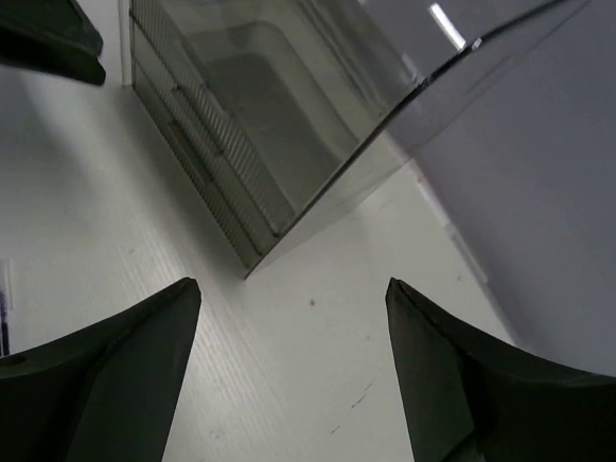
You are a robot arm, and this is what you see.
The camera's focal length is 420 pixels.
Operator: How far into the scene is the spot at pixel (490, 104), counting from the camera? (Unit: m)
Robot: about 0.447 m
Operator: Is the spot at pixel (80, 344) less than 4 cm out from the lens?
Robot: no
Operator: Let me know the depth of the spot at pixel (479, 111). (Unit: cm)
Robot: about 46.0 cm
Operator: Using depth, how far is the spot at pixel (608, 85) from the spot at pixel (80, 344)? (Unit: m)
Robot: about 0.428 m
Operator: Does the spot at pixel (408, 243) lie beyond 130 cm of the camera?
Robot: no
